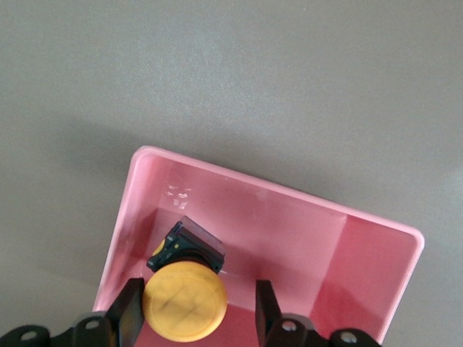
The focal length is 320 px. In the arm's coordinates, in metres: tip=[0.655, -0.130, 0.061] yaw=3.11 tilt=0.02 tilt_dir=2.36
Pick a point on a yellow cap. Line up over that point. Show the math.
Yellow cap: at (184, 295)
Going straight down, the gripper lands at: (201, 297)
Gap right in the image ≈ -0.007 m
Gap up in the image ≈ 0.008 m
Image right, in the arm's axes = (cos(yaw), sin(yaw)) = (cos(3.11), sin(3.11)) = (-1.000, 0.032)
Image up, in the arm's axes = (-sin(yaw), cos(yaw)) = (-0.032, -1.000)
Move = gap right · image right + gap up · image up = -0.007 · (-1.000, 0.032) + 0.008 · (-0.032, -1.000) = (0.007, -0.008) m
Target = tip + move = (0.655, -0.130) + (0.007, -0.008) = (0.662, -0.138) m
Length of the move = √(0.007² + (-0.008)²) = 0.011 m
Lined up already (within 0.02 m)? 0.011 < 0.02, so yes
